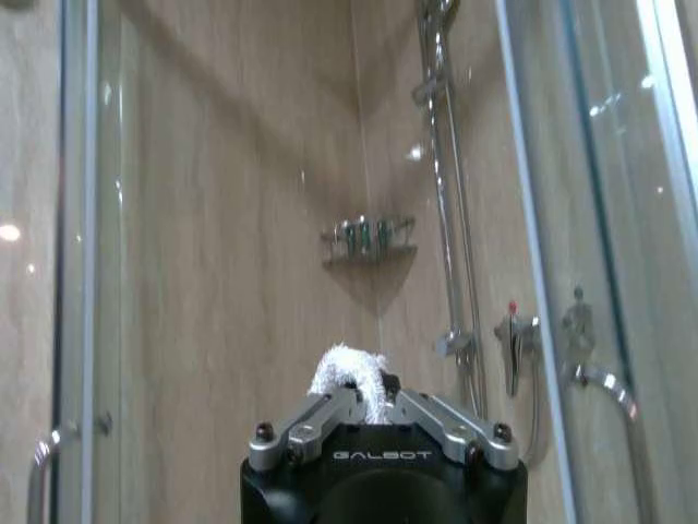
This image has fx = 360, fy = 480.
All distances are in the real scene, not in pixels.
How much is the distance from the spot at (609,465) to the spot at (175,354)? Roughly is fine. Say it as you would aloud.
Nine hundred eleven millimetres
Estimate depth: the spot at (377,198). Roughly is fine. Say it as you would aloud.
One thousand three hundred nine millimetres
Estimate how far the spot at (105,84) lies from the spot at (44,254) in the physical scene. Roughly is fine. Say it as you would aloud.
Four hundred seventy-four millimetres
